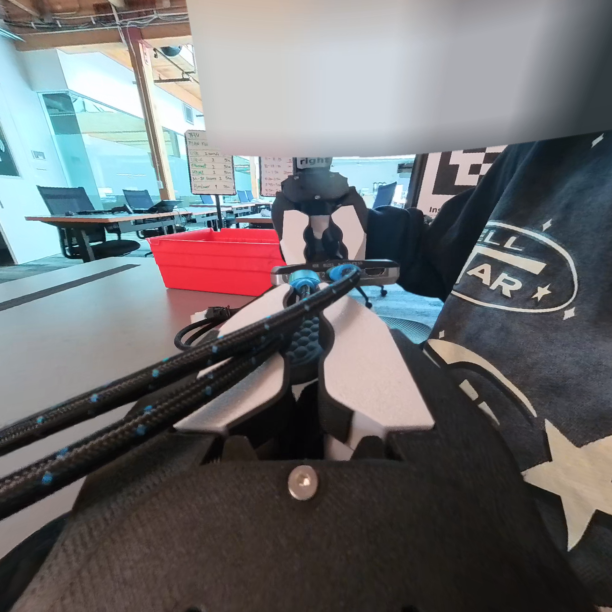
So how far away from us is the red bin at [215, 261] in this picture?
47.5 cm
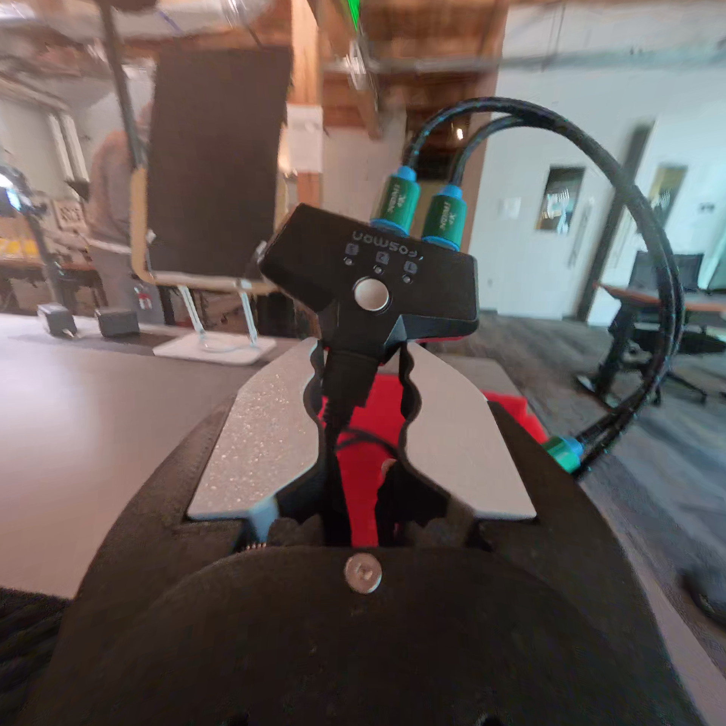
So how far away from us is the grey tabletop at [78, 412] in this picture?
43.7 cm
